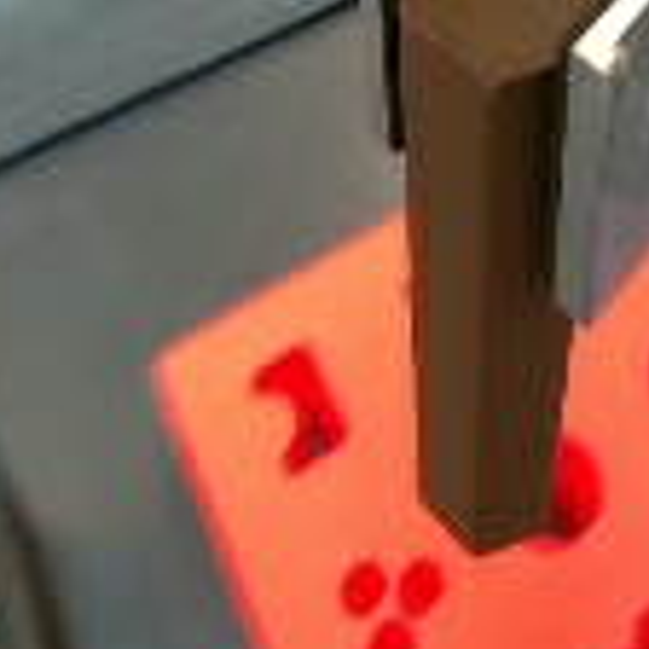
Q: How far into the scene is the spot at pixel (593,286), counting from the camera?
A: 131 mm
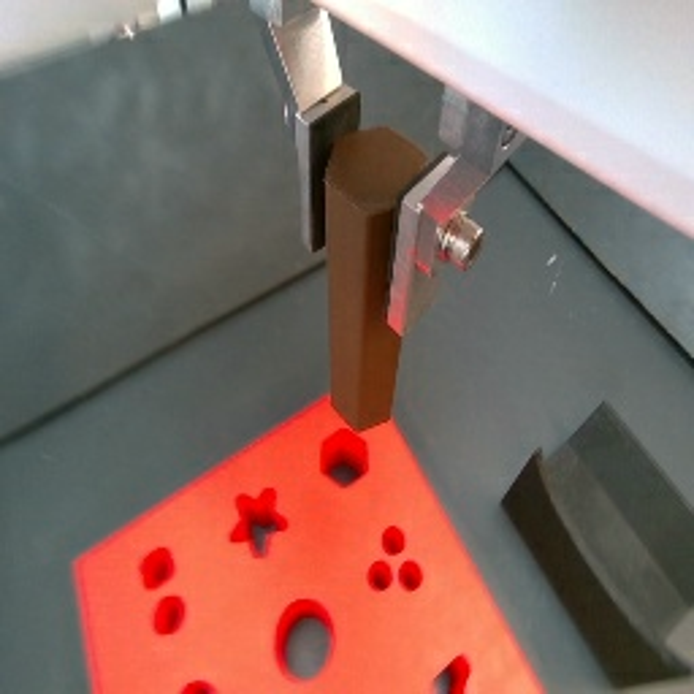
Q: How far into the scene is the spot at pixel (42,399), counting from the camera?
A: 373 mm
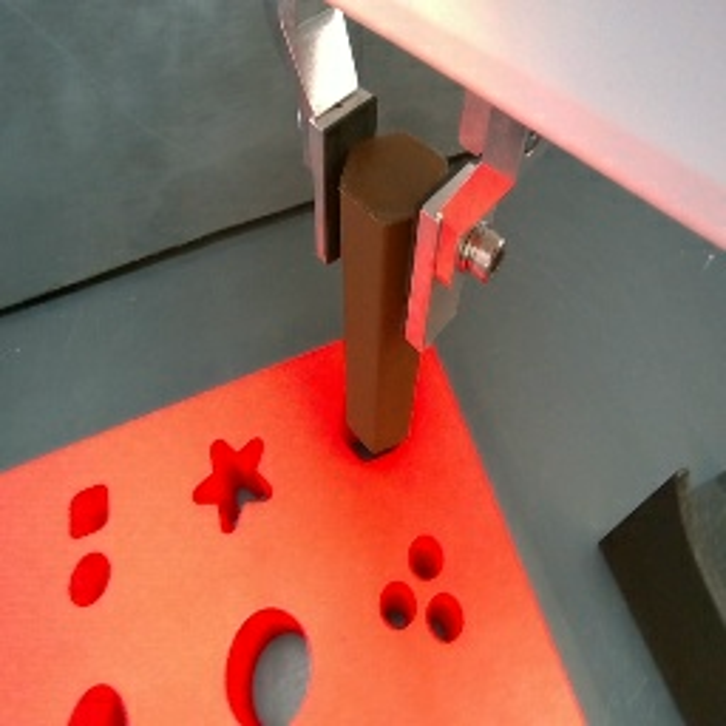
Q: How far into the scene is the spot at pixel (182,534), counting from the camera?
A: 204 mm
